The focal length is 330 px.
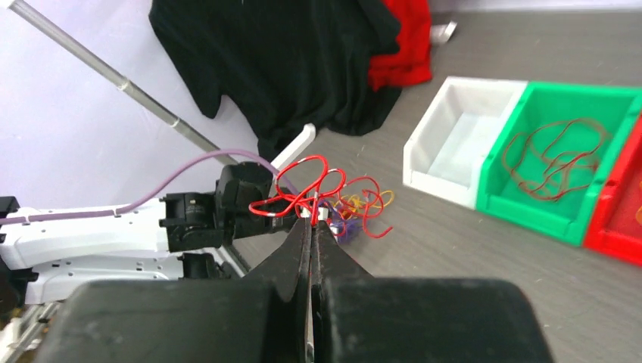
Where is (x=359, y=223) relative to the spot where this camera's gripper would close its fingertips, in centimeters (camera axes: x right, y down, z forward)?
(7.7, 4.9, 42.9)

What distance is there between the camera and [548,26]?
55.5 centimetres

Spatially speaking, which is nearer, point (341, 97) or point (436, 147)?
point (436, 147)

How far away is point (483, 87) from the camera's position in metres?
0.482

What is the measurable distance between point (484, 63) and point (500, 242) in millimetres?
345

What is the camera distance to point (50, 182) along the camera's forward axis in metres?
0.656

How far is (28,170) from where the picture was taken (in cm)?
62.8

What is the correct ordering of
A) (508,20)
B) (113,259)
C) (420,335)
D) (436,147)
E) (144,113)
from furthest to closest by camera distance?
(144,113) > (508,20) > (436,147) > (113,259) > (420,335)

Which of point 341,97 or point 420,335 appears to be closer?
point 420,335

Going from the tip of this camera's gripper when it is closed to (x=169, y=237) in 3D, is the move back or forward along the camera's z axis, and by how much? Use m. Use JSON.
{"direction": "forward", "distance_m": 0.285}

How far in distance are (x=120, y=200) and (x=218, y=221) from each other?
428mm

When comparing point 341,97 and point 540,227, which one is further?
point 341,97

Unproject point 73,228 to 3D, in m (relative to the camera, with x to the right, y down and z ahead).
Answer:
(-0.307, 0.054, 0.408)

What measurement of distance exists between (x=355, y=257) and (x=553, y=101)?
0.360m

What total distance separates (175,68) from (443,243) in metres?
0.644

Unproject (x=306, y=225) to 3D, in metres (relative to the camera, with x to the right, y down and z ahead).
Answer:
(-0.004, 0.016, 0.130)

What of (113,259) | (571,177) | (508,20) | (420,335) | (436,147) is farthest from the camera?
(508,20)

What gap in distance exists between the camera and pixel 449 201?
50.4 cm

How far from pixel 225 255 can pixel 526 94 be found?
0.644 meters

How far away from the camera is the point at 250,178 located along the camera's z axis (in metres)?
0.447

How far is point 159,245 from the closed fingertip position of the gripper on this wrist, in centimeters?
35.6

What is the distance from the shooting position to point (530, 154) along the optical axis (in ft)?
1.519

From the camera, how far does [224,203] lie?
1.456 ft

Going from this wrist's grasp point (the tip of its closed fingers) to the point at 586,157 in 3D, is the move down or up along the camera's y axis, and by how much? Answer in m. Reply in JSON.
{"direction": "up", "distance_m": 0.054}

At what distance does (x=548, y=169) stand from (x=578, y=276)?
0.145m

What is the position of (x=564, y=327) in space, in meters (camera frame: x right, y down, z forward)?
(0.273, 0.156, 0.357)

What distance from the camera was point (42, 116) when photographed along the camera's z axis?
60.9 centimetres
